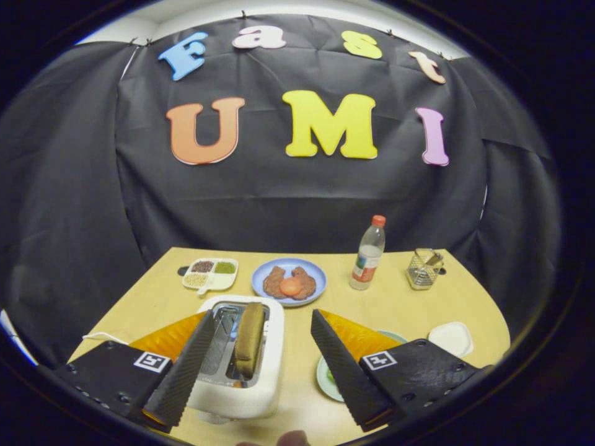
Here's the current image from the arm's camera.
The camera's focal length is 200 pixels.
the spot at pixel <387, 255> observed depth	725 mm
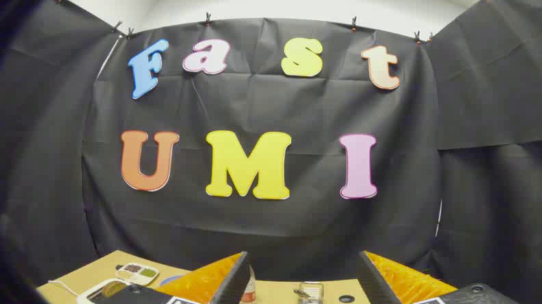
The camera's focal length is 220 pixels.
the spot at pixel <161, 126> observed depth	941 mm
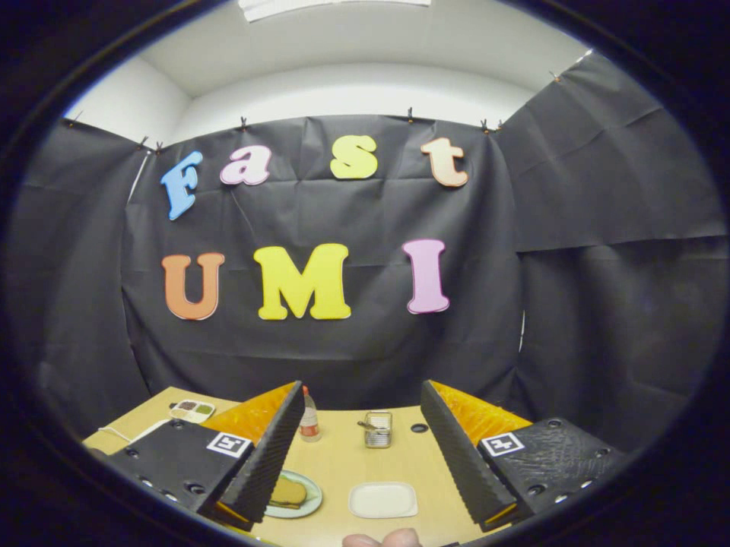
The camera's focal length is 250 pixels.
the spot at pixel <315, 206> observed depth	890 mm
